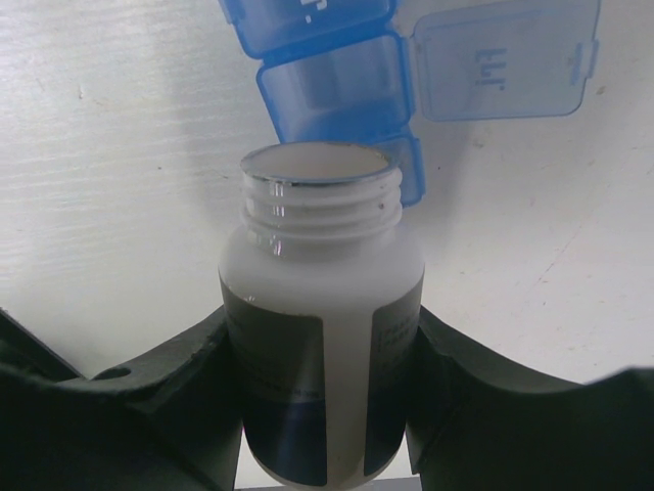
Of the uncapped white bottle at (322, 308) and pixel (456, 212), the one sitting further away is pixel (456, 212).
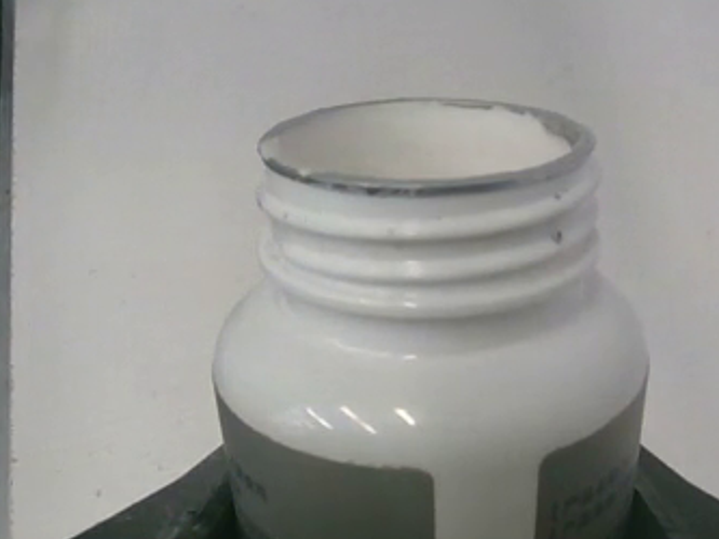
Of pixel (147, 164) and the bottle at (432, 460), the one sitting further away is pixel (147, 164).
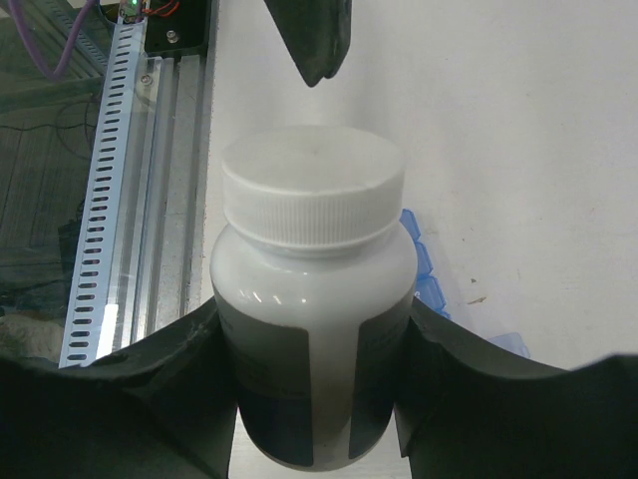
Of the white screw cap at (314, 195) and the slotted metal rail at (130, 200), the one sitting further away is the slotted metal rail.
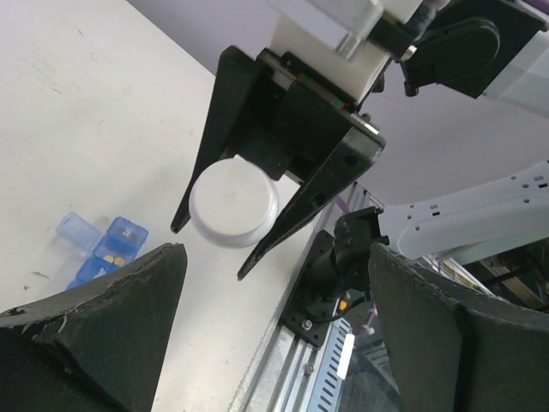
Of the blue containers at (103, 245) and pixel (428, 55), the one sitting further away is the blue containers at (103, 245).
